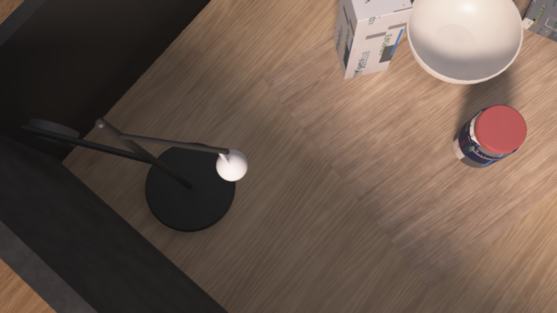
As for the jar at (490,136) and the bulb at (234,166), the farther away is the jar.
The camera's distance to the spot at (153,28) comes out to 82 cm.
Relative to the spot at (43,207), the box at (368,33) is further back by 16 cm.
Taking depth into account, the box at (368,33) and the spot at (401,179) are 24 cm apart.
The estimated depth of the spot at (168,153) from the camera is 80 cm.
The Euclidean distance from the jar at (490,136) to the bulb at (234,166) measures 40 cm.
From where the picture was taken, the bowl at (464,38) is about 83 cm away.
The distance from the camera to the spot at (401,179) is 79 cm.
